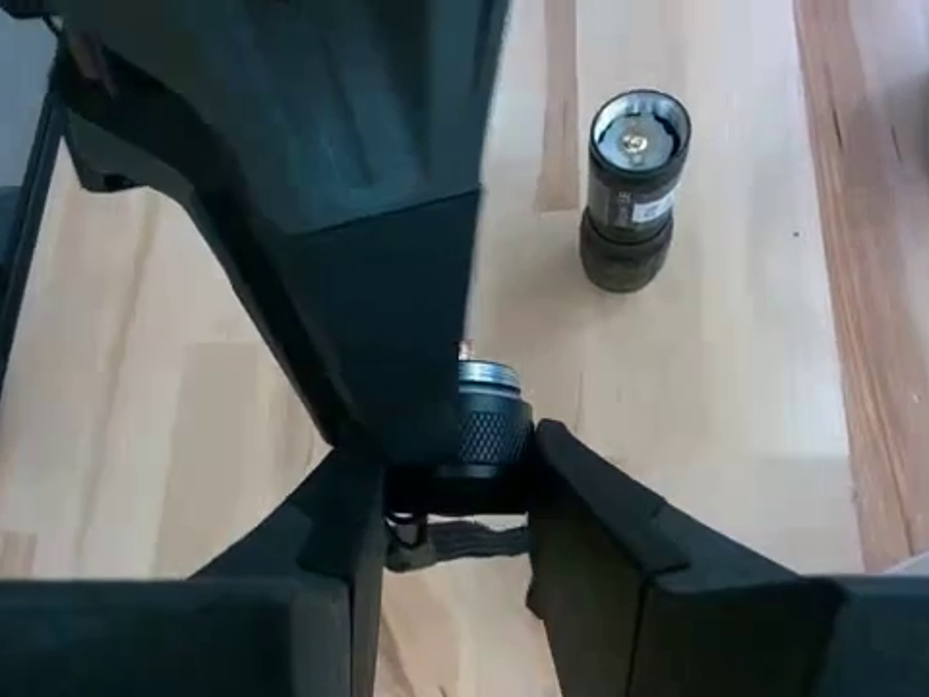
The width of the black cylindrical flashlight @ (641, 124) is 3 centimetres.
